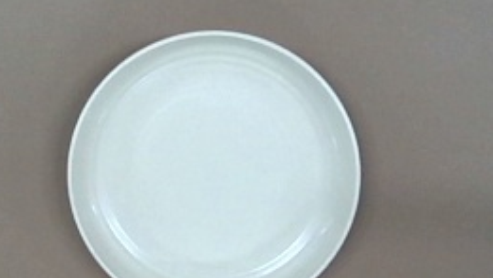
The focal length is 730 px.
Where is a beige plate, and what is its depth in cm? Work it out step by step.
Pixel: (214, 174)
Endpoints: (67, 174), (361, 174)
Size in pixels = 361 - 67 = 294 px
Physical size ~ 20.0 cm
Depth = focal length * physical size / size in pixels = 730 * 20.0 / 294 = 49.7 cm
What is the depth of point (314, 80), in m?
0.483
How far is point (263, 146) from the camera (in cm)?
51.1
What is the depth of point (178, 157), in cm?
51.3
